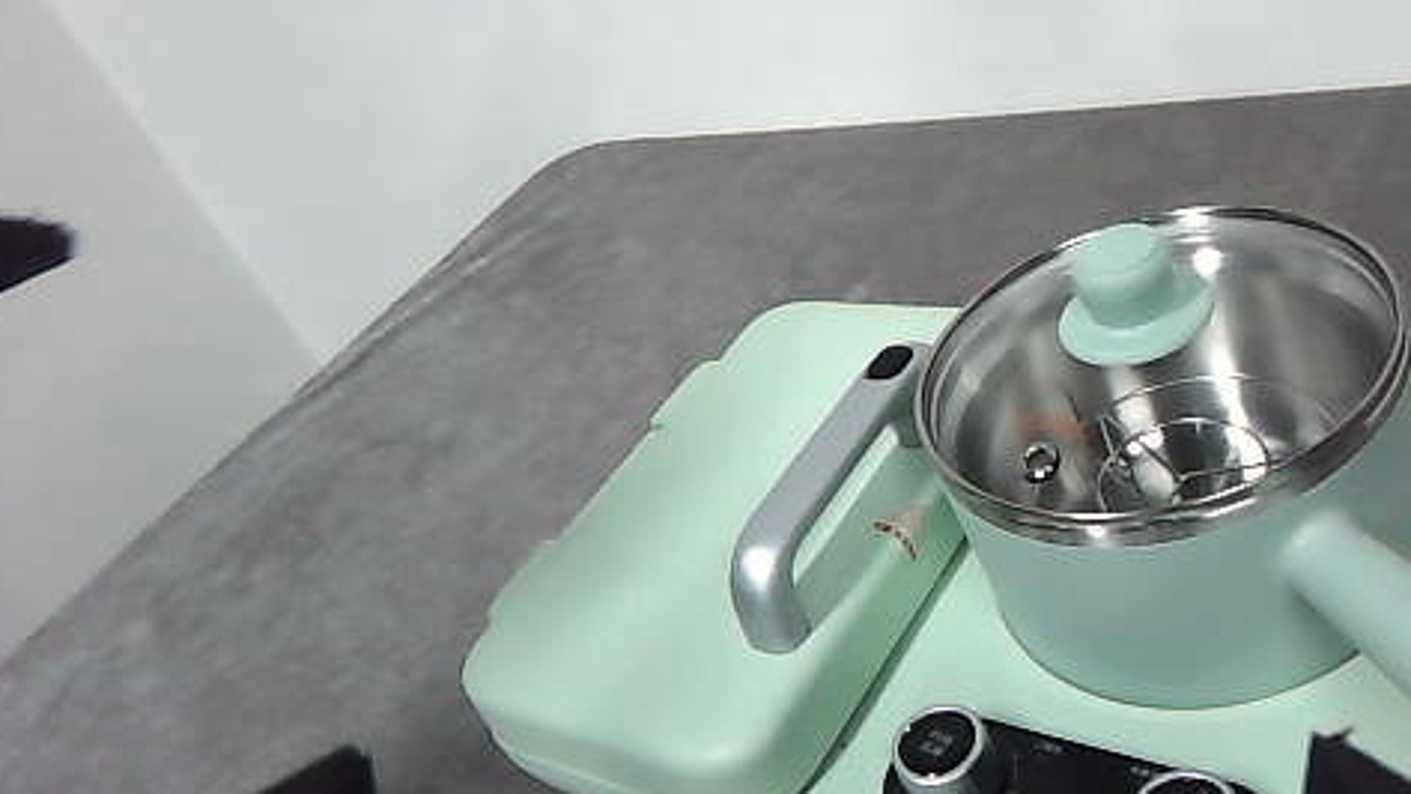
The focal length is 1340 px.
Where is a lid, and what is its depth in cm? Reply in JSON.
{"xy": [1161, 377], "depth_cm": 42.8}
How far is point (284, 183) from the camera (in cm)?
141.3
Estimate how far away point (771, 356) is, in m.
0.629
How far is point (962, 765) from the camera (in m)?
0.434
